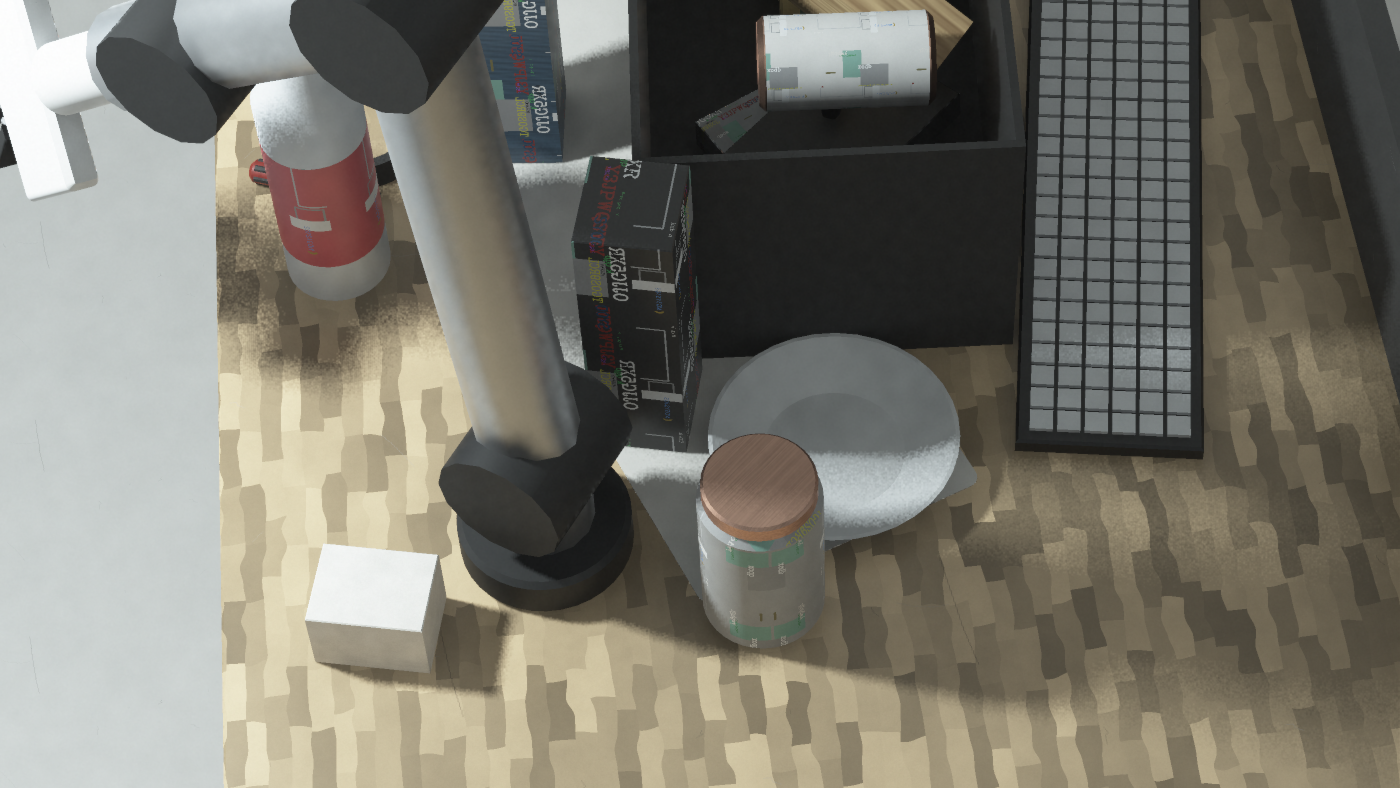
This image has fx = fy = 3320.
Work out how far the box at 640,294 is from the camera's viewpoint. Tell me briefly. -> The depth is 2.18 metres.
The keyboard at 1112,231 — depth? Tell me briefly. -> Its depth is about 2.41 metres.
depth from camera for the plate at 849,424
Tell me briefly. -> Depth: 2.33 metres.
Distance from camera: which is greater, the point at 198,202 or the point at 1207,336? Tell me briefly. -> Probably the point at 198,202.
